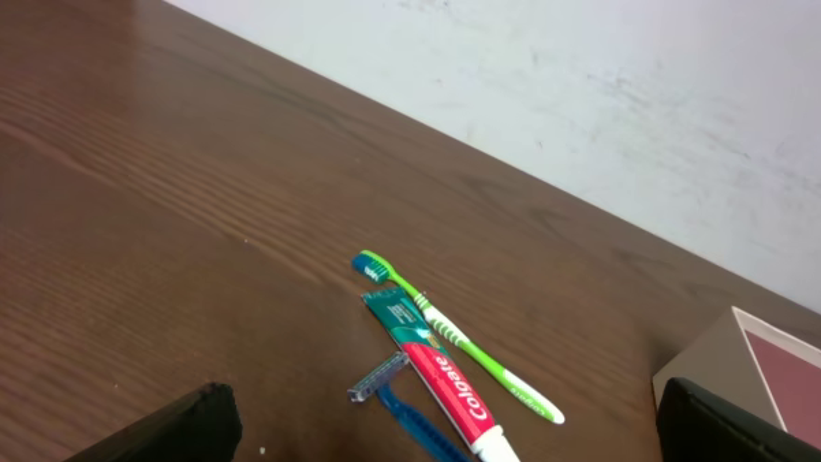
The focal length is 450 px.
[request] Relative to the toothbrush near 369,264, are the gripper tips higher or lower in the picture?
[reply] The gripper tips are lower in the picture.
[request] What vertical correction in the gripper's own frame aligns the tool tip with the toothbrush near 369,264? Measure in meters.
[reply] Go 0.085m down.
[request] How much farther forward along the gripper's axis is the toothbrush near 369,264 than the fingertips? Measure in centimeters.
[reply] Something like 22.1cm.
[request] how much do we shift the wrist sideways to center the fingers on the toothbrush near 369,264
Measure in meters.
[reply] 0.051m to the left or so.
